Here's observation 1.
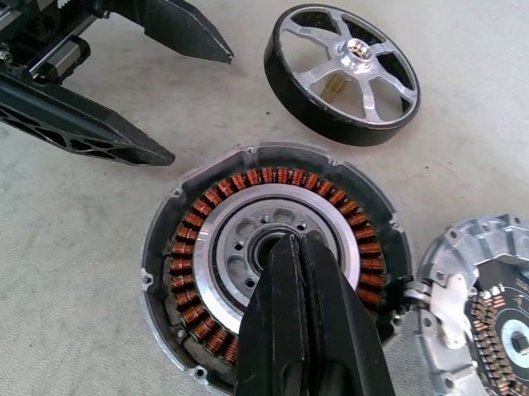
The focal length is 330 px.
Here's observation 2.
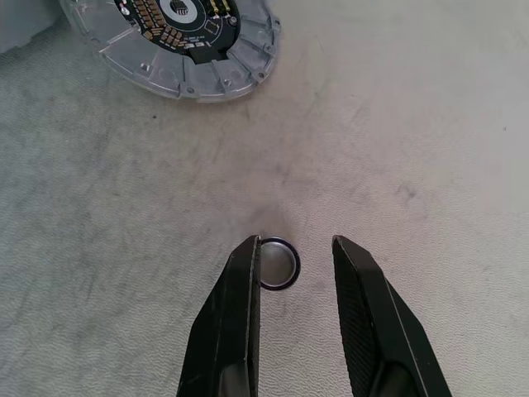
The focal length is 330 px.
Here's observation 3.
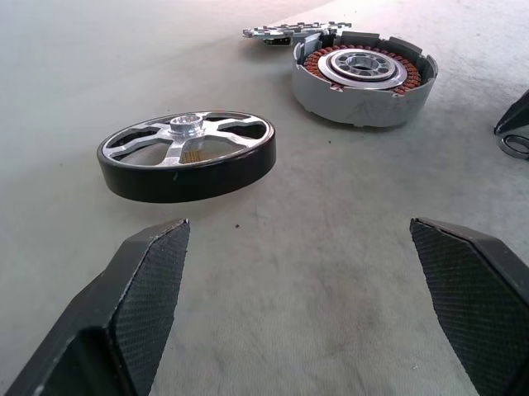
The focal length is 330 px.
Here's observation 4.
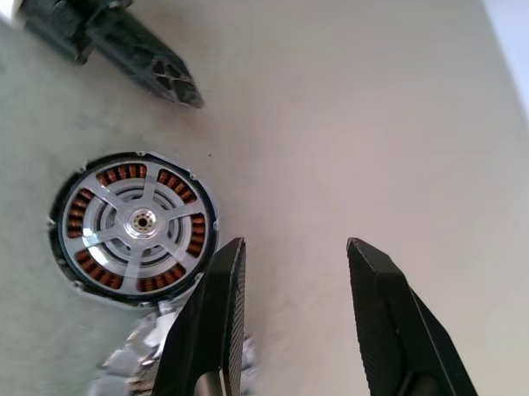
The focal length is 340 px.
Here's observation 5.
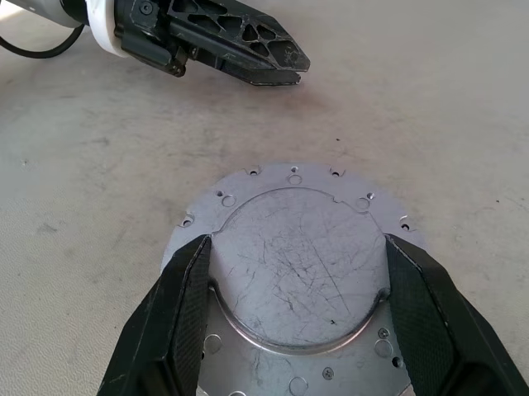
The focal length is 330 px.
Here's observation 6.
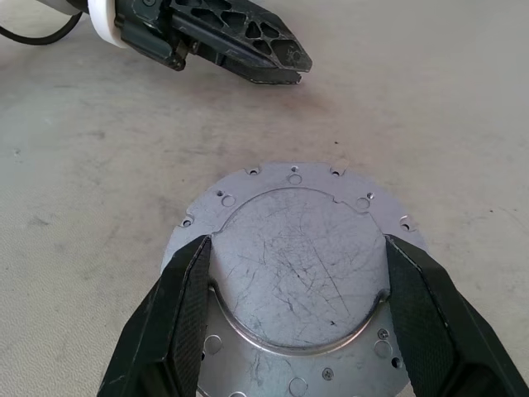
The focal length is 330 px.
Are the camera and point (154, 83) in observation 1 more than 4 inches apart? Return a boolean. True
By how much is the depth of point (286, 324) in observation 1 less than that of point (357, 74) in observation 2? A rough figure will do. 4 inches
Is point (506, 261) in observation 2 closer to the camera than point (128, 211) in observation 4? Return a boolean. True
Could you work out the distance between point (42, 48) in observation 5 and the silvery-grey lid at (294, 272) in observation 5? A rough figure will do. ~11 inches
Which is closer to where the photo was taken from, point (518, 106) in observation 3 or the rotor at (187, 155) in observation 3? The rotor at (187, 155) in observation 3
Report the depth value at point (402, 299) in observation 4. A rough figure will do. ~3 inches
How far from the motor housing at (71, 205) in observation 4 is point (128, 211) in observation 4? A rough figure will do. ~1 inch
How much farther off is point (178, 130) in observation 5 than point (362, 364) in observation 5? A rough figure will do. ~4 inches
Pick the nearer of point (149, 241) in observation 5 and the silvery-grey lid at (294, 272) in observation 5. The silvery-grey lid at (294, 272) in observation 5
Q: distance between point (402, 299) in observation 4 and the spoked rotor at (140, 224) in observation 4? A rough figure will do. ~6 inches
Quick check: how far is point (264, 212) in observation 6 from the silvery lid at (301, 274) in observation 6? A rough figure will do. ~1 inch
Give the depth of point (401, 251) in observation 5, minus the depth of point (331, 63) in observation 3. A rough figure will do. -5 inches
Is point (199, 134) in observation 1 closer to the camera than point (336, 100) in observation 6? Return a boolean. True
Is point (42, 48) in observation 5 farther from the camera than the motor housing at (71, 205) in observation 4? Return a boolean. True
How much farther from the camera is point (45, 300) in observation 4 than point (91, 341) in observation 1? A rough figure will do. 3 inches
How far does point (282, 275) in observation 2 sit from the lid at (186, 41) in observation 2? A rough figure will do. ~4 inches
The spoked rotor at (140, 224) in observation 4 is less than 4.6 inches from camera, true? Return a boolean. False
